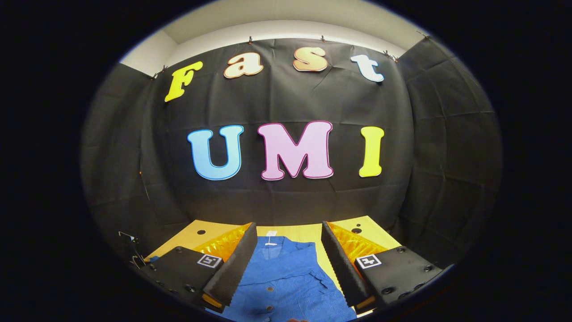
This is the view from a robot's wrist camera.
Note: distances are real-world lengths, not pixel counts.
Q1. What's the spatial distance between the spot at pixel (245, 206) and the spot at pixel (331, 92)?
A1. Roughly 86.3 cm.

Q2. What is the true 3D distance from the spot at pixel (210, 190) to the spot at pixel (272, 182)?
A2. Roughly 36.8 cm.

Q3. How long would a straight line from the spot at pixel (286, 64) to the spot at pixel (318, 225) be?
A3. Roughly 107.8 cm.

